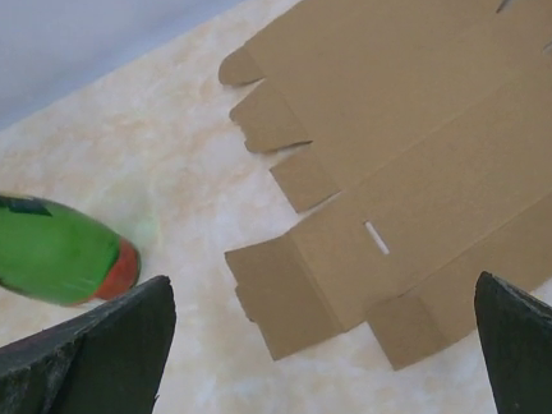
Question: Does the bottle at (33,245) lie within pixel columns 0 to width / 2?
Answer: yes

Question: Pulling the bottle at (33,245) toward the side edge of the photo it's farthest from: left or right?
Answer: right

